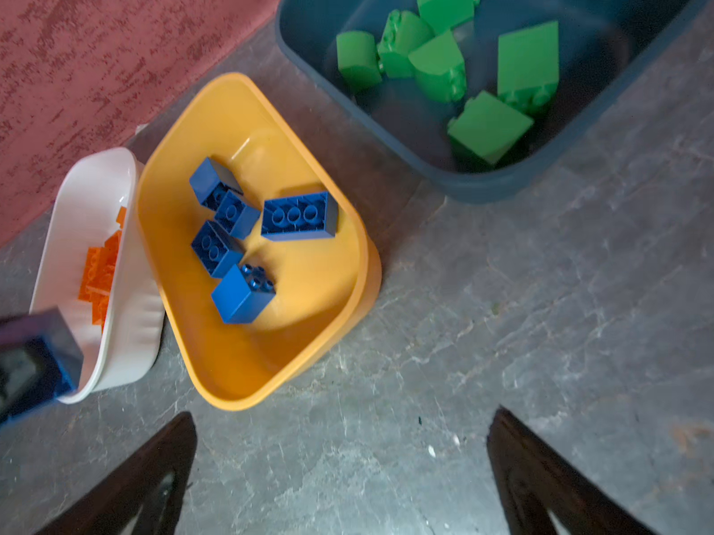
- Is the spot at pixel (x=45, y=484) nearer than 0.2 metres to the camera or not?
- No.
- depth from camera for the spot at pixel (x=248, y=505)
- The scene depth at the spot at pixel (x=248, y=505) is 0.250 metres.
- Which is farther out, the spot at pixel (x=632, y=302) or the spot at pixel (x=118, y=218)?
- Of the spot at pixel (x=632, y=302) and the spot at pixel (x=118, y=218), the one sitting further away is the spot at pixel (x=118, y=218).
- Between the spot at pixel (x=248, y=505) and the spot at pixel (x=45, y=484), what's the distance?
- As the crow flies, the spot at pixel (x=248, y=505) to the spot at pixel (x=45, y=484) is 0.336 metres.
- Which is closer: the spot at pixel (x=399, y=393), the spot at pixel (x=112, y=401)?
- Of the spot at pixel (x=399, y=393) and the spot at pixel (x=112, y=401), the camera is closer to the spot at pixel (x=399, y=393).
- Looking at this photo, what's the depth of the spot at pixel (x=127, y=143)?
- By my estimate, the spot at pixel (x=127, y=143) is 0.421 metres from the camera.
